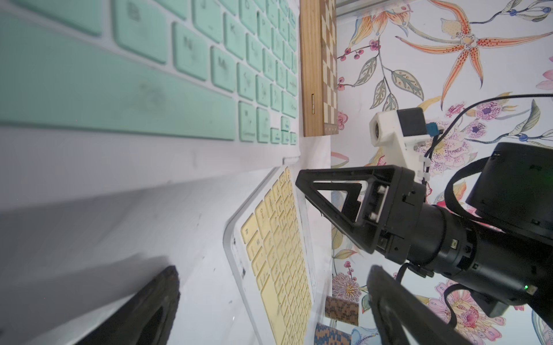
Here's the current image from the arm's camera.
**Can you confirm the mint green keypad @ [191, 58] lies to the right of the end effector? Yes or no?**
No

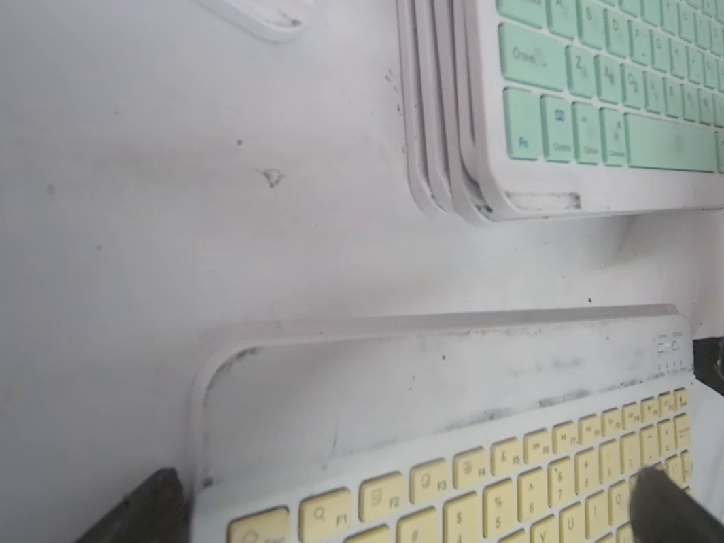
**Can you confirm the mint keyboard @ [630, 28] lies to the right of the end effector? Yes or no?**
Yes

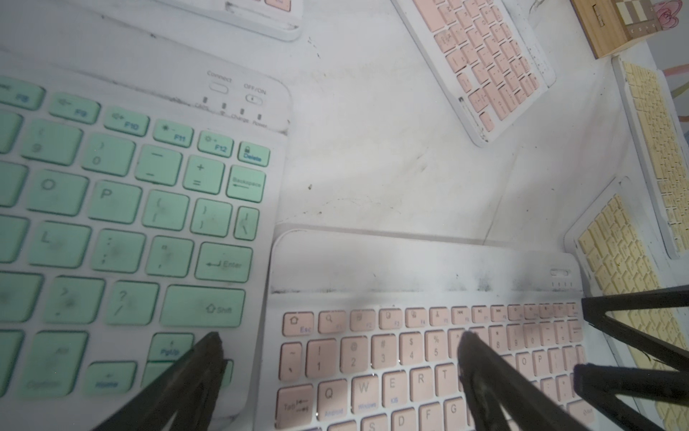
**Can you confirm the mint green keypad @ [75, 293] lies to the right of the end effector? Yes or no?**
No

